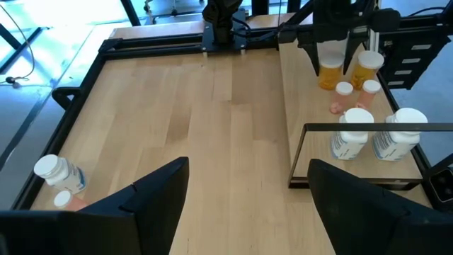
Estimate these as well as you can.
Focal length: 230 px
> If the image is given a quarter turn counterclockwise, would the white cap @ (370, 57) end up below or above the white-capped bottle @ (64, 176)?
above
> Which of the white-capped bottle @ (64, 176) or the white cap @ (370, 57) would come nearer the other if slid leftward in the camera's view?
the white cap
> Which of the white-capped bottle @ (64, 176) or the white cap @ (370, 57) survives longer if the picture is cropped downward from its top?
the white-capped bottle
